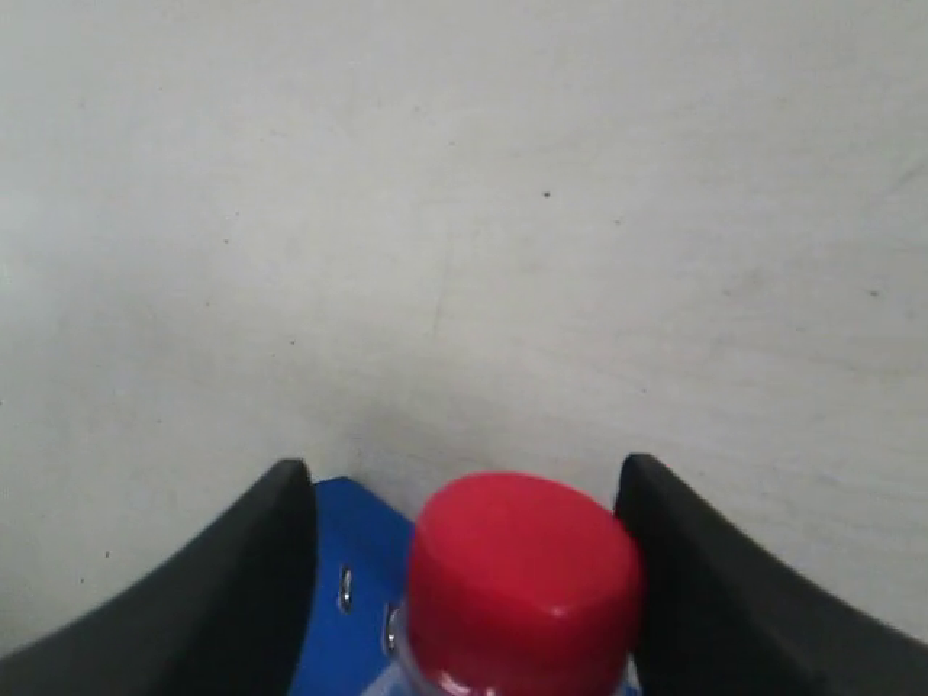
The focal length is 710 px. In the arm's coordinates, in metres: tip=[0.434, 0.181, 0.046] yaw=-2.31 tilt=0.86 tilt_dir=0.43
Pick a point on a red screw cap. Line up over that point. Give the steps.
Red screw cap: at (521, 579)
Going straight down, the gripper lands at: (634, 455)
Gap right in the image ≈ 0.028 m, ignoring height (the point only appears left of the landing spot because of the viewpoint)
Gap up in the image ≈ 0.001 m
Image right, in the arm's axes = (cos(yaw), sin(yaw)) = (cos(-2.31), sin(-2.31)) = (-0.674, -0.739)
Image up, in the arm's axes = (-sin(yaw), cos(yaw)) = (0.739, -0.674)
Move = gap right · image right + gap up · image up = 0.028 · (-0.674, -0.739) + 0.001 · (0.739, -0.674) = (-0.018, -0.021) m
Goal = tip + move = (0.434, 0.181) + (-0.018, -0.021) = (0.416, 0.160) m
Length of the move = √((-0.018)² + (-0.021)²) = 0.028 m
Already lined up (within 0.02 m)? 0.028 ≥ 0.02, so no
